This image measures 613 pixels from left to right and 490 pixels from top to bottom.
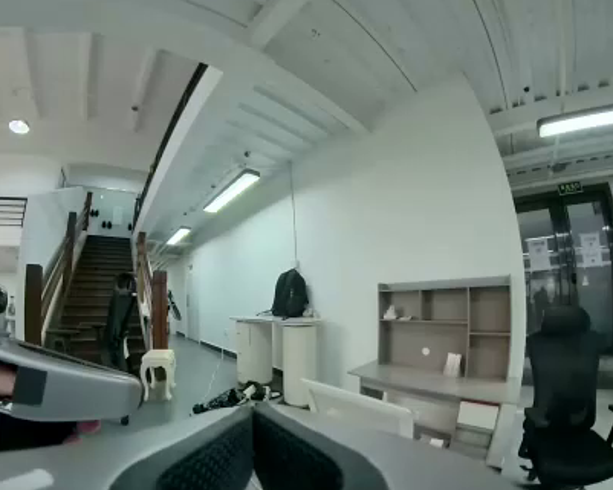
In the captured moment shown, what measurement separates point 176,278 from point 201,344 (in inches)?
67.75

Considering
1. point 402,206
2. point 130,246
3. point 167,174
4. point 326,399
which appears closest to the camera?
point 326,399

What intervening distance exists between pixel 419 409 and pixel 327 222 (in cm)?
178.5

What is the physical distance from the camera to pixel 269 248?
2927 mm

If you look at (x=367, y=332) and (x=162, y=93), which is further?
(x=162, y=93)

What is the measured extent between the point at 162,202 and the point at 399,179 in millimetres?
2898

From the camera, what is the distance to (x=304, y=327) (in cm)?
181.4

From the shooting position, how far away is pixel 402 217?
71.98 inches

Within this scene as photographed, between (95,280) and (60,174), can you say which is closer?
(95,280)

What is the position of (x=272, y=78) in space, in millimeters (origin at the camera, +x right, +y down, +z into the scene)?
(-180, -1166, 1484)

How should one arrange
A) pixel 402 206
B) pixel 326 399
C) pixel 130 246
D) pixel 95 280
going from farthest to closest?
pixel 130 246, pixel 95 280, pixel 402 206, pixel 326 399

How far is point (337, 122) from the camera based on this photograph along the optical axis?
2323mm

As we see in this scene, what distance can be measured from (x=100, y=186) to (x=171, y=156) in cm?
538.5

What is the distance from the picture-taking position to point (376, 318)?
71.98 inches

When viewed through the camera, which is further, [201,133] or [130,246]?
[130,246]

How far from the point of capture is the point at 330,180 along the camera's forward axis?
237.4 cm

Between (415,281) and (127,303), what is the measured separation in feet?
7.165

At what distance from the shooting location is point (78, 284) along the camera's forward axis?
2.608 metres

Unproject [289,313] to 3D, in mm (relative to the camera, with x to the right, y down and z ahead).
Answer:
(-153, 675, 2209)

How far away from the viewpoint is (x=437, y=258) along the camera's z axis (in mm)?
1600

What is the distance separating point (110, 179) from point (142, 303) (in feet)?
15.118

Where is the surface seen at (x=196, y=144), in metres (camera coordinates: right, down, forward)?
(-0.969, -0.978, 1.959)

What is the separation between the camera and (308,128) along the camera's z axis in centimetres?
237.3
